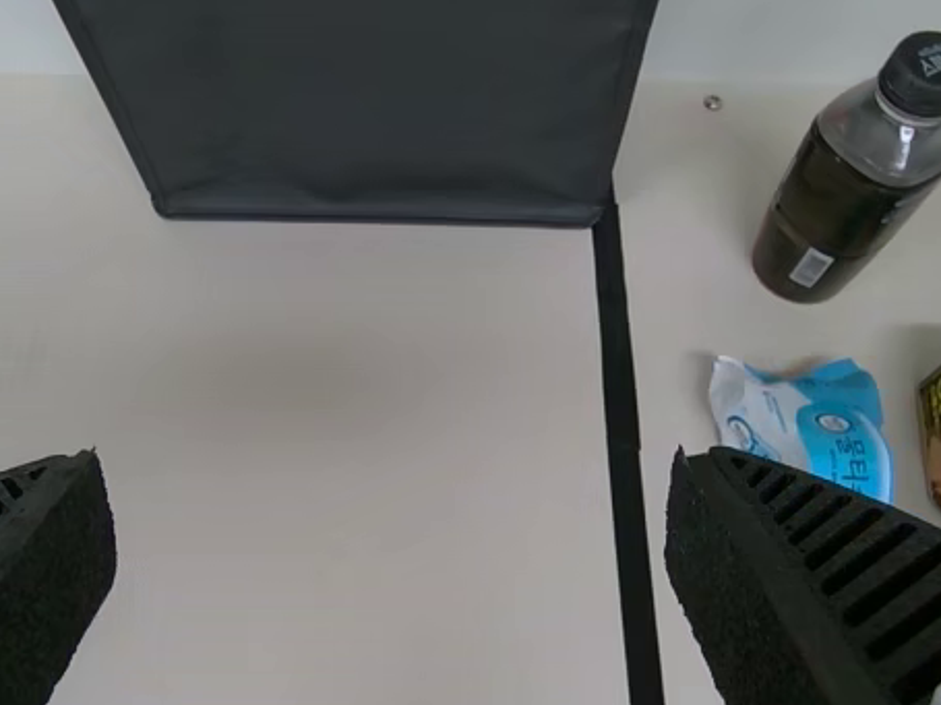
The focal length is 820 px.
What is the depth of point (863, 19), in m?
0.573
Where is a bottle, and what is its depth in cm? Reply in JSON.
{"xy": [886, 141], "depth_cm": 41.7}
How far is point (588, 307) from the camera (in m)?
0.522
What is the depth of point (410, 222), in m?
0.546
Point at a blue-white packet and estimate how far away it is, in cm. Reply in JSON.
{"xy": [815, 422], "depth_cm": 42.9}
